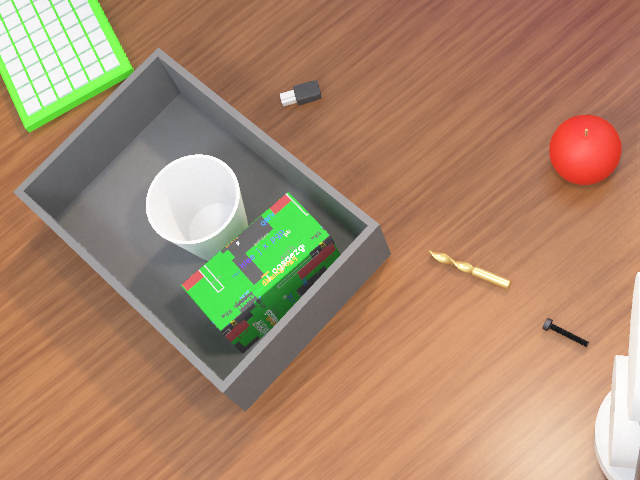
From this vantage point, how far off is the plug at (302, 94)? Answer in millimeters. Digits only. 1067
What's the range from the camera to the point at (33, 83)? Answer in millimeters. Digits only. 1133
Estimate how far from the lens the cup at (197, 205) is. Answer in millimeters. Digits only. 1041
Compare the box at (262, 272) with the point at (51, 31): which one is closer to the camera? box at (262, 272)
